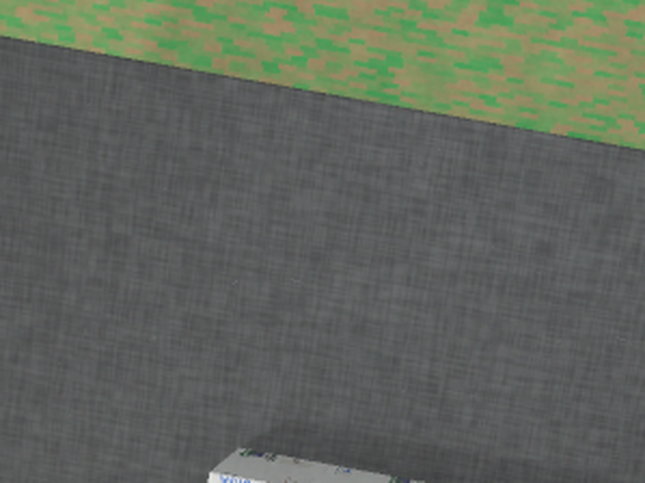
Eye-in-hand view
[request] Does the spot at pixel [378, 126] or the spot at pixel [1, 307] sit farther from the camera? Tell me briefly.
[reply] The farther one is the spot at pixel [1, 307].
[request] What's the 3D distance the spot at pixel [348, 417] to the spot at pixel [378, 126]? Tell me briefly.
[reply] Somewhere around 20.6 centimeters.
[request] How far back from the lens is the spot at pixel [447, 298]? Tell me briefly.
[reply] 43.3 centimeters from the camera.
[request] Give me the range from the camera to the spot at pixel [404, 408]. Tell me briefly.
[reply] 44.3 centimeters.
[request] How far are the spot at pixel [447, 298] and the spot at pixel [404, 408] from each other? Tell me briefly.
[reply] Somewhere around 8.5 centimeters.
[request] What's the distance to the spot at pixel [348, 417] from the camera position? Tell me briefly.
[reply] Maybe 45.5 centimeters.
